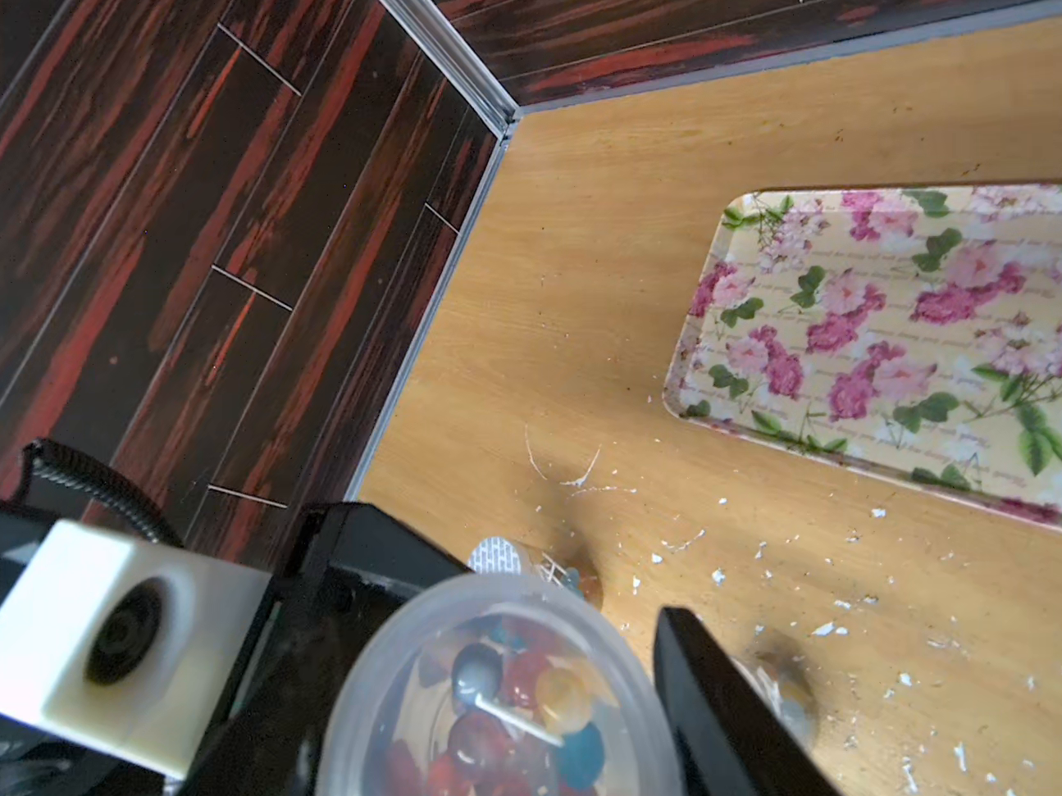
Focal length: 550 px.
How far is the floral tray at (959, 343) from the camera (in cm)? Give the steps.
Physical span: about 21.1 cm
Edge pixels: (920, 487), (965, 187)
Apparent span = sqrt((965 - 920)^2 + (487 - 187)^2) = 303 px
Distance = focal length * physical span / apparent span = 550 * 21.1 / 303 = 38.3 cm
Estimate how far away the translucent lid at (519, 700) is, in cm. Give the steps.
Physical span: about 4.9 cm
Edge pixels: (338, 700), (658, 700)
Apparent span = 658 - 338 = 320 px
Distance = focal length * physical span / apparent span = 550 * 4.9 / 320 = 8.4 cm
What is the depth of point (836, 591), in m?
0.370
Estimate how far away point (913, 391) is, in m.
0.383
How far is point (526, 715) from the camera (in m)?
0.087
